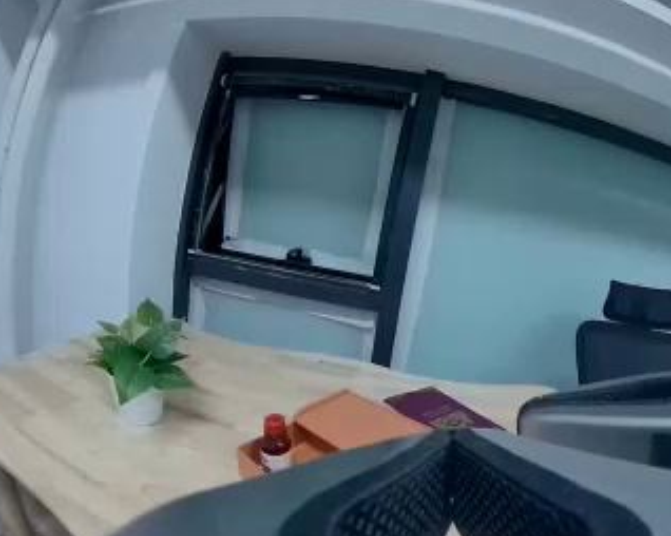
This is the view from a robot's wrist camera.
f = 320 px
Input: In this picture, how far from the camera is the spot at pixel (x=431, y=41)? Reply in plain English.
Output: 88.4 centimetres or so.
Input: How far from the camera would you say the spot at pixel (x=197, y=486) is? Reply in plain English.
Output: Estimated at 42.5 centimetres.
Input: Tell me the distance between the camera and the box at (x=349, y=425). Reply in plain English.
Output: Looks like 51.8 centimetres.
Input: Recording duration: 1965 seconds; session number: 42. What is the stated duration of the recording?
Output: 1965 seconds
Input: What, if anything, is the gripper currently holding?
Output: Nothing visible
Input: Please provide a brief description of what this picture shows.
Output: The picture shows a light wooden table bearing a potted plant, an orange box, a small bottle and a purple booklet, with dark-framed frosted windows behind it and a gripper in the foreground.
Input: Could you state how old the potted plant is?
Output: The age of the plant cannot be determined from the photo.
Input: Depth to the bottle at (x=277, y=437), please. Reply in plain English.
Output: It's about 44.1 centimetres away.
